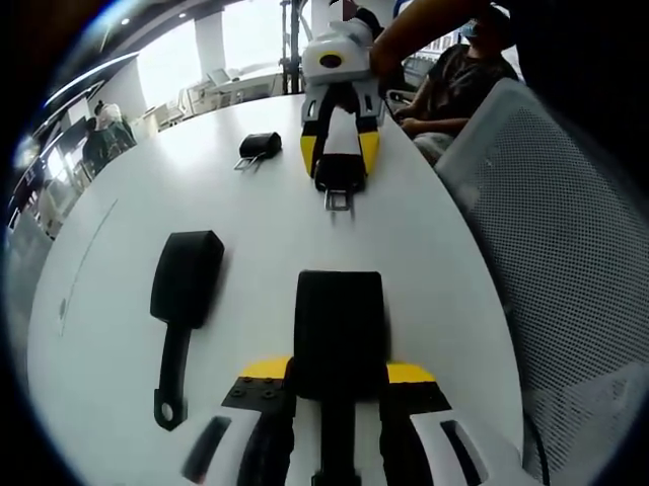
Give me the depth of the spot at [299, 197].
20.7 cm

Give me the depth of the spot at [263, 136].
24.5 cm

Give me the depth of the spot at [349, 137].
29.3 cm

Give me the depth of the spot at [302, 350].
10.2 cm

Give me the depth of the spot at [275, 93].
194.7 cm

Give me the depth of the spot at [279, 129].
32.2 cm

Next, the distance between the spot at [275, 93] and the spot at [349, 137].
257.1 cm

